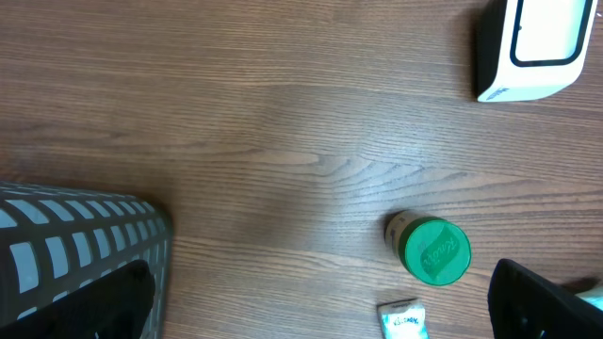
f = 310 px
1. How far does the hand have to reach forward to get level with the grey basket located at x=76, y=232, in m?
0.091 m.
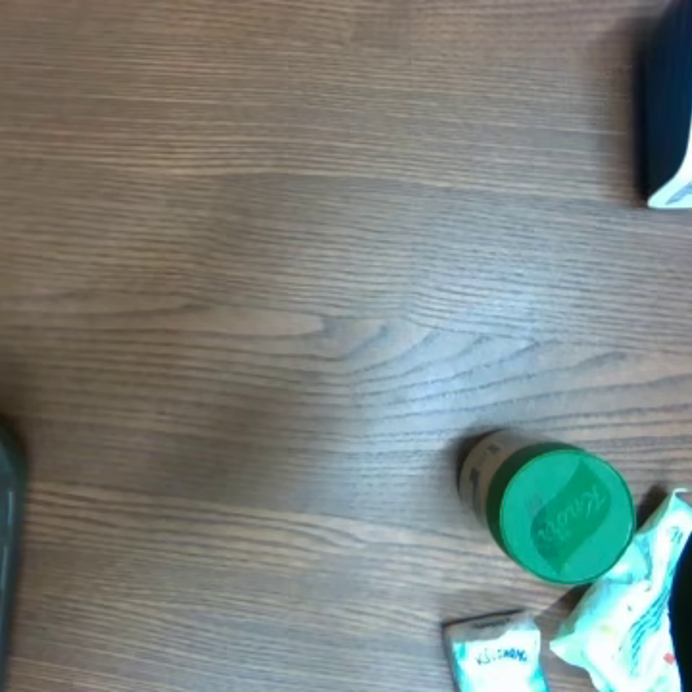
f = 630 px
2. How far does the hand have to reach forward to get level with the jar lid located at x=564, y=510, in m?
0.162 m.
